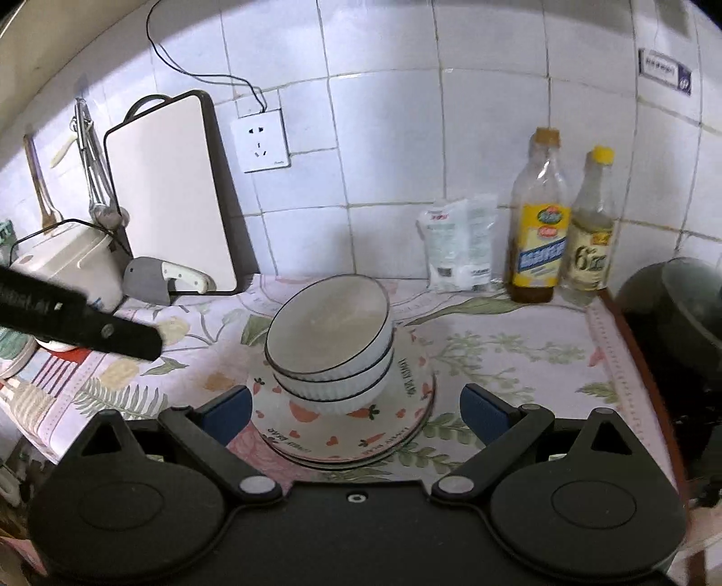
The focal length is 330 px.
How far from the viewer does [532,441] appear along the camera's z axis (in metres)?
0.07

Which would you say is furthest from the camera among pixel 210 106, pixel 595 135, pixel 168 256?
pixel 168 256

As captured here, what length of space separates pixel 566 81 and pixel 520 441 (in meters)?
0.48

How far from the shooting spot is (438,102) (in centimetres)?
37.6

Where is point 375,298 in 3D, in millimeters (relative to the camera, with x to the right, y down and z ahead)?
(16, -12, 295)

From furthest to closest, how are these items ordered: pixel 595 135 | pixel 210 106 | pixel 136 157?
1. pixel 136 157
2. pixel 210 106
3. pixel 595 135

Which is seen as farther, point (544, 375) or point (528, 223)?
point (528, 223)

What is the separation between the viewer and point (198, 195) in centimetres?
49.1

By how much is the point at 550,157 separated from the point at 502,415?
402 millimetres

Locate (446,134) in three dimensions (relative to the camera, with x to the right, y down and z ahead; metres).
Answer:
(0.123, -0.244, 0.403)

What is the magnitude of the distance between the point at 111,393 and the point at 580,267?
29.39 inches

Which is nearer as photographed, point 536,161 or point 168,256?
point 536,161

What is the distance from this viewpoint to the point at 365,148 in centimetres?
44.0

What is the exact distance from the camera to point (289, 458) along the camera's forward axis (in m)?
0.29

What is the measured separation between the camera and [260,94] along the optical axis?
1.330 ft

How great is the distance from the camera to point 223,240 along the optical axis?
1.725 ft

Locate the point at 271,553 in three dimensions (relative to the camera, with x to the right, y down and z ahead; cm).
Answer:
(-1.3, 3.7, 4.0)

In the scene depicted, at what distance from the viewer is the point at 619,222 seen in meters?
0.41

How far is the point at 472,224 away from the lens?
451 millimetres

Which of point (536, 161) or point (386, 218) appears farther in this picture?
point (386, 218)

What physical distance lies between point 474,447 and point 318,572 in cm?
31.5

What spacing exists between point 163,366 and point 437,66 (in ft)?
1.91

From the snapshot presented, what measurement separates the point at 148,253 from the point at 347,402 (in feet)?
1.77
